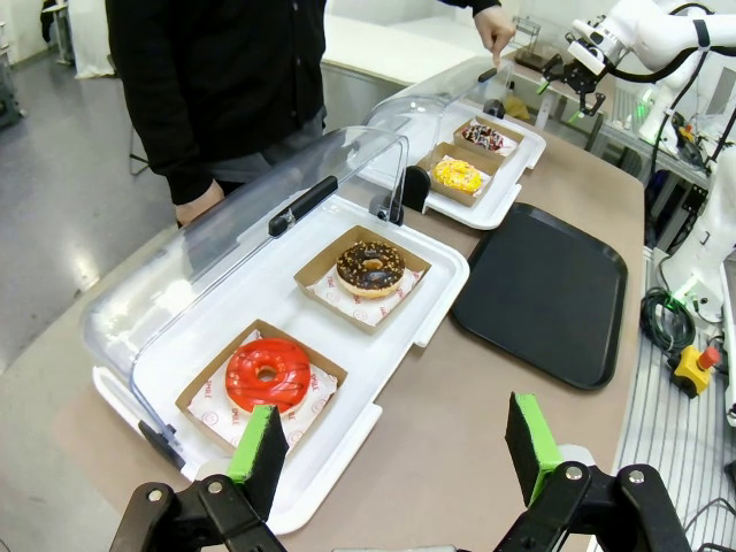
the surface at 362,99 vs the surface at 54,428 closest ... The surface at 54,428.
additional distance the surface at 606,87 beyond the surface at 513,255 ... 1120 mm.
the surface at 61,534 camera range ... 884 mm.
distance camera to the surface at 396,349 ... 504 mm.
